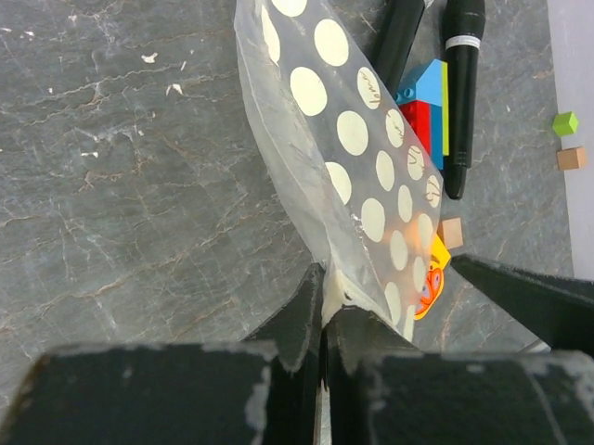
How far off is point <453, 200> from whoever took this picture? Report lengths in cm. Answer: It's roughly 44.6 cm from the lens.
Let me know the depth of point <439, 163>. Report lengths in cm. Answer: 38.9 cm from the camera.
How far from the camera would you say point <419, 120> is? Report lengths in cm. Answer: 37.4 cm.
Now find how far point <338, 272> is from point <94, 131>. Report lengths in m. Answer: Around 0.205 m, point to point.
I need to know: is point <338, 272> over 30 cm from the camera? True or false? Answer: false
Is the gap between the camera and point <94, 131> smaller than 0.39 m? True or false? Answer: true
